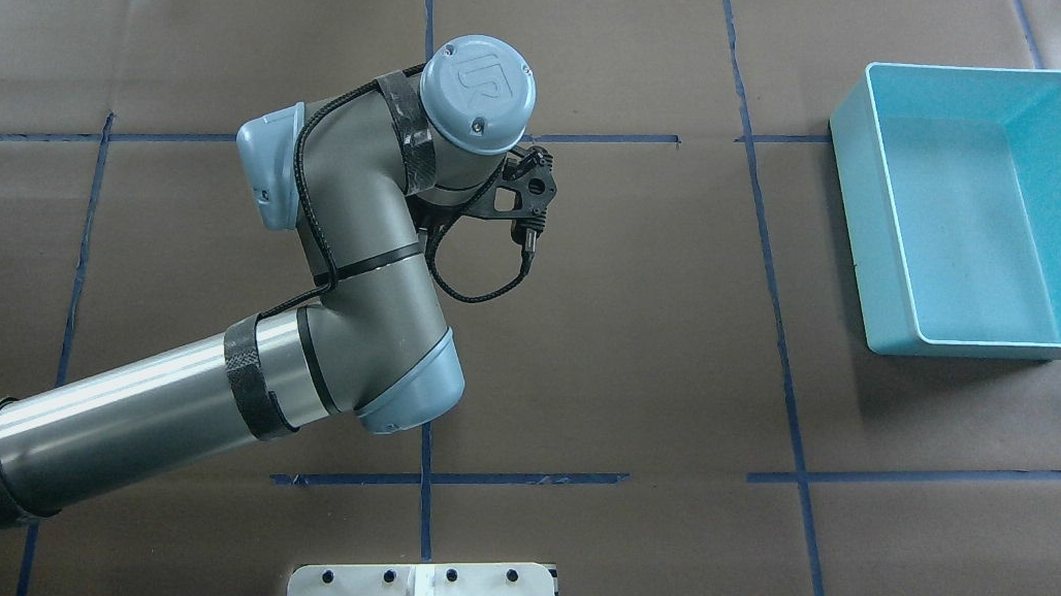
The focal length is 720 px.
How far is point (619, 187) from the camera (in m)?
0.881
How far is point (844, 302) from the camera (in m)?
0.827
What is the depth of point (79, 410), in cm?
44.3
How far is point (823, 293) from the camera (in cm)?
82.9
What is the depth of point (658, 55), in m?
0.944
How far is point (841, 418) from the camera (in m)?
0.788
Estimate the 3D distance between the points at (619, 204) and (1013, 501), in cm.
51.2
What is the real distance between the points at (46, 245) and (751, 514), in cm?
83.9
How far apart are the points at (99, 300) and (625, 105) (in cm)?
67.5
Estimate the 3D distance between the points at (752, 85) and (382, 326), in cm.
69.4
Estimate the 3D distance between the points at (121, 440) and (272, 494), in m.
0.351
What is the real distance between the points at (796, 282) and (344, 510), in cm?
56.6
